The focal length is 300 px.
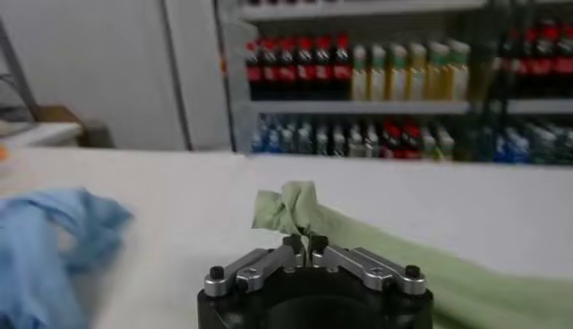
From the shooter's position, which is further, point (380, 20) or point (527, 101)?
point (380, 20)

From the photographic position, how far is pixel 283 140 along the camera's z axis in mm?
1284

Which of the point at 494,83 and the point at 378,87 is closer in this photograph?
the point at 494,83

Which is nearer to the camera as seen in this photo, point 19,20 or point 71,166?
point 71,166

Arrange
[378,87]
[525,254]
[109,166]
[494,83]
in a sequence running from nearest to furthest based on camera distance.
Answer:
[525,254] → [109,166] → [494,83] → [378,87]

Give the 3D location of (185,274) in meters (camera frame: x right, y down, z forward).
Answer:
(-0.109, 0.113, 0.318)

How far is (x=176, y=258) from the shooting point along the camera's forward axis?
337 mm

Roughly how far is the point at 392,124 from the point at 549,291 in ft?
3.424

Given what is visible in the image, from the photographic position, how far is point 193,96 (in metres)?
1.911

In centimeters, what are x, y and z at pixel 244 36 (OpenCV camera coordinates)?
(-20.7, -66.0, 145.8)

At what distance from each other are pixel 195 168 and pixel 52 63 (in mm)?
2171

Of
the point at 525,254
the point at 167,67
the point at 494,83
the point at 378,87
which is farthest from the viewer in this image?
the point at 167,67

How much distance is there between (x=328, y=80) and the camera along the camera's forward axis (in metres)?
1.160

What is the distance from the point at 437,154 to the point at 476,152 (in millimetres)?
148

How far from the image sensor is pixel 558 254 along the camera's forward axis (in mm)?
302

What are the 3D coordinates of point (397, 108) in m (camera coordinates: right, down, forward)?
(0.423, -0.233, 1.126)

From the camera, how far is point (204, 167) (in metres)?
0.521

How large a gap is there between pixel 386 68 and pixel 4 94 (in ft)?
8.147

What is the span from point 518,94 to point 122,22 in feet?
6.840

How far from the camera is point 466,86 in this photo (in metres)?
1.072

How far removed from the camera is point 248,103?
4.062ft

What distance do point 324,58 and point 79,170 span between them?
0.899m

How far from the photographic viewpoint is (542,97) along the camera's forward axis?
1.051 meters
